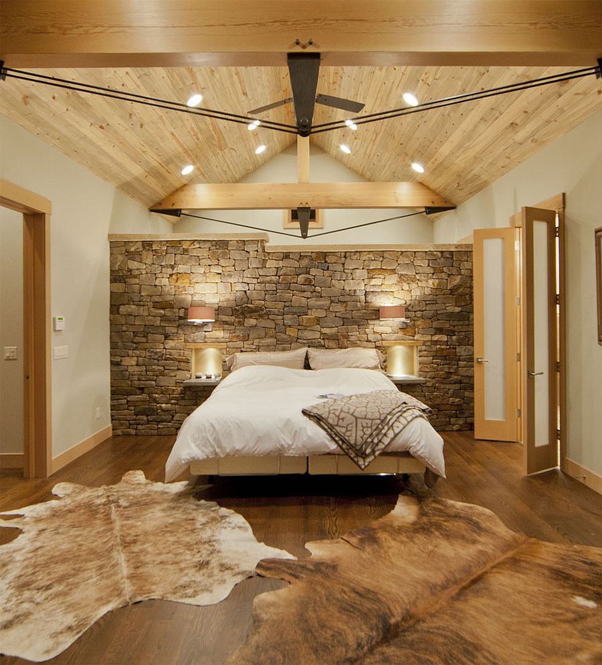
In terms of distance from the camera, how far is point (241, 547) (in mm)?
2564

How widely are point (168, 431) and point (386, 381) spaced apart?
8.89 ft

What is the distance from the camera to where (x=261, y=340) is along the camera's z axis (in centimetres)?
545

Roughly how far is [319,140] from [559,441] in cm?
575

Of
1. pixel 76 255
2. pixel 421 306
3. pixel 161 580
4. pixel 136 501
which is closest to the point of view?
pixel 161 580

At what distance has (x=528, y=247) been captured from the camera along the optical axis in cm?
377

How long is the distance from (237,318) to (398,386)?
2164 millimetres

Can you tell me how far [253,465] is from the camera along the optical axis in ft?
11.0

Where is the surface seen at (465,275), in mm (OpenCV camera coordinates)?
(2051, -703, 5434)

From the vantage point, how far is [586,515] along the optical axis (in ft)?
9.74

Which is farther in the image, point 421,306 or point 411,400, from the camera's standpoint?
point 421,306

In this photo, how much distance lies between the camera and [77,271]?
14.6 feet

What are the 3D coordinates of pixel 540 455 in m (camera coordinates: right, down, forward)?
(2.10, 1.09, 3.84)

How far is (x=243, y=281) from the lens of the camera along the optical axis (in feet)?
17.8

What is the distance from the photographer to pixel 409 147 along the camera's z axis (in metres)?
5.32

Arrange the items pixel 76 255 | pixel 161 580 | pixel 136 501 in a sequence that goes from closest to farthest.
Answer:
pixel 161 580 < pixel 136 501 < pixel 76 255

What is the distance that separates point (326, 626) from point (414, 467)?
1.70 meters

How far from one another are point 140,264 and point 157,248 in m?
0.29

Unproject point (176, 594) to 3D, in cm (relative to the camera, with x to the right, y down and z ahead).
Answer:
(-61, 128, 213)

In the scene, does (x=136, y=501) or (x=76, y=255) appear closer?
(x=136, y=501)

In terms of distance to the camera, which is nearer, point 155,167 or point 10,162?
point 10,162

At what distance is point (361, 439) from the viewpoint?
326cm

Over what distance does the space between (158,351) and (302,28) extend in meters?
3.98
